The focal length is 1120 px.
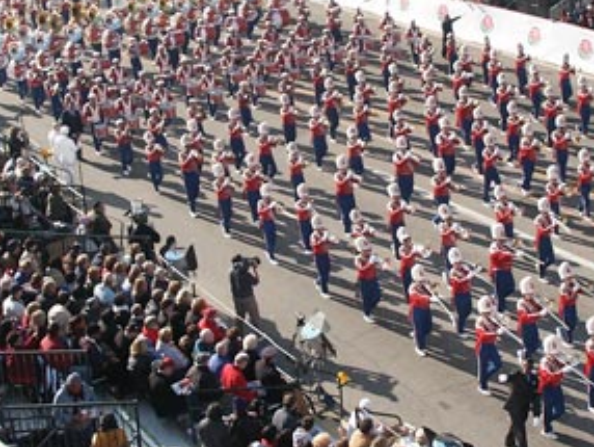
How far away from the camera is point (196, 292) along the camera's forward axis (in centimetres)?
1600

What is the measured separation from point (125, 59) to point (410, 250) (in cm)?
1709

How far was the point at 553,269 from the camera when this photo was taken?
17.4 meters

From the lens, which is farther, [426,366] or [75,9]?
[75,9]

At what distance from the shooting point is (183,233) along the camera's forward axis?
65.0 ft

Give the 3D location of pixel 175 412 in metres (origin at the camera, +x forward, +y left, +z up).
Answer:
(11.84, 1.24, -1.93)

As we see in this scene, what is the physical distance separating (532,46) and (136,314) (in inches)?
700

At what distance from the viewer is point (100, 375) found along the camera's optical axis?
1182 cm

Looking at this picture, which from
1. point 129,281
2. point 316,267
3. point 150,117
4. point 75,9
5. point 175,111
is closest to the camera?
point 129,281

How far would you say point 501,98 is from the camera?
2233cm

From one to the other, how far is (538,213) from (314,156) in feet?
19.4

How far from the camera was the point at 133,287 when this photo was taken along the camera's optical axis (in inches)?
534

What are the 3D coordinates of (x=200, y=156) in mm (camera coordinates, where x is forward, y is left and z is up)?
(20223, 1719, 1194)

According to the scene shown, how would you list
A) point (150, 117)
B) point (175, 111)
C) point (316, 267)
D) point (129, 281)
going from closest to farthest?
point (129, 281)
point (316, 267)
point (150, 117)
point (175, 111)

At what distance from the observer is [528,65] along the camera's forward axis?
25.4 m

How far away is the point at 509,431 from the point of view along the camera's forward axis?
43.1 ft

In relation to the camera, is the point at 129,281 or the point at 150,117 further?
the point at 150,117

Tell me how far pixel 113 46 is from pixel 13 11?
520cm

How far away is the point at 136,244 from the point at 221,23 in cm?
1540

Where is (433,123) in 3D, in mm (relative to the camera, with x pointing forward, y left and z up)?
(21446, -2613, 1912)

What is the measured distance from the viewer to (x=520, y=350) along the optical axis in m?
15.0

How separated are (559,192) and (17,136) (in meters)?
10.2

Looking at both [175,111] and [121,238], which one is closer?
[121,238]
